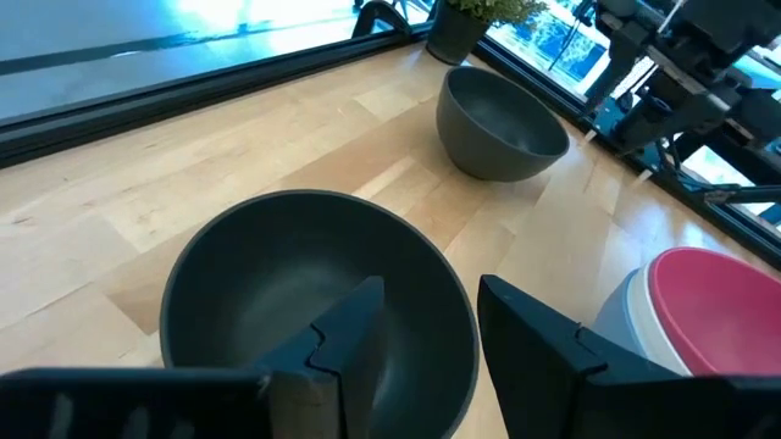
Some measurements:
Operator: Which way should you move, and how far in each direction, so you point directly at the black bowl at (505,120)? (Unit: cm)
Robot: right: 12.7 cm and up: 0.9 cm
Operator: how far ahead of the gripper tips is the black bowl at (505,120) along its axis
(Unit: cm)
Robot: about 40.9 cm
